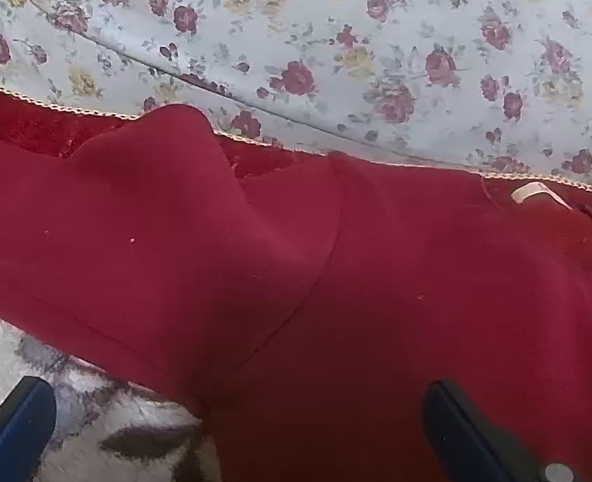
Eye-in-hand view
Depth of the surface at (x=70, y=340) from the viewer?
~14.3 cm
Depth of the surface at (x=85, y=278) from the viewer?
~16.5 cm
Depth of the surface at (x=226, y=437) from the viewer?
~12.6 cm
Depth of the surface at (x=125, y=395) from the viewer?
~14.6 cm
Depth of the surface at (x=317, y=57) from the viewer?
~30.0 cm
